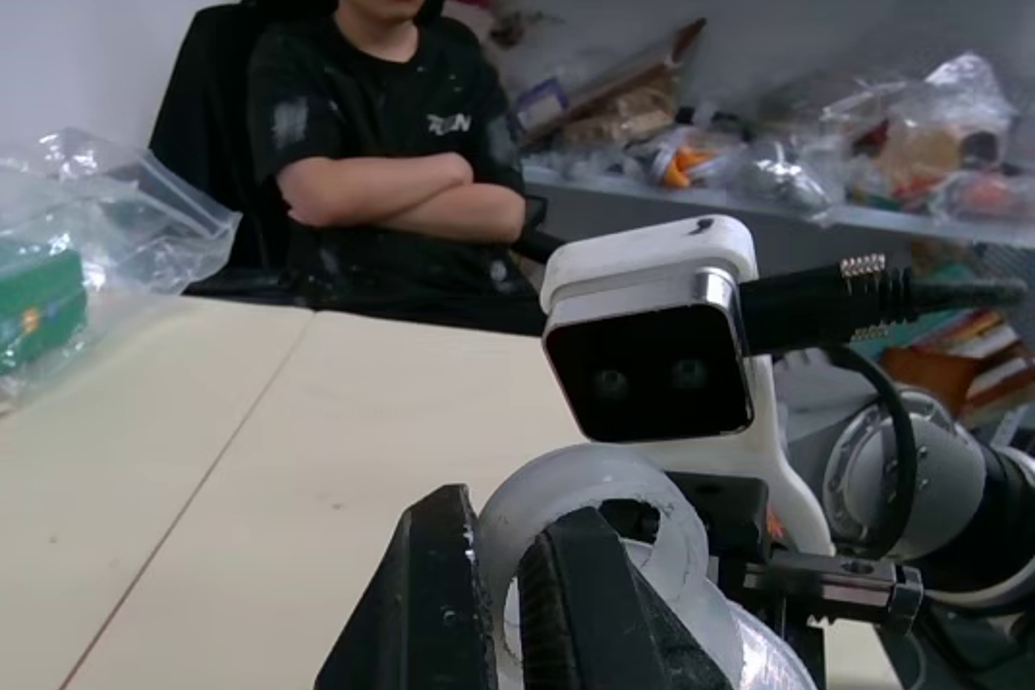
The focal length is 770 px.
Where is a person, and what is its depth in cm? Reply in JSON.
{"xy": [381, 143], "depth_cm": 100.3}
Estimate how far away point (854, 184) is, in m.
1.387
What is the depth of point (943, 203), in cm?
133.1
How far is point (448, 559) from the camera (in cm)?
7.8
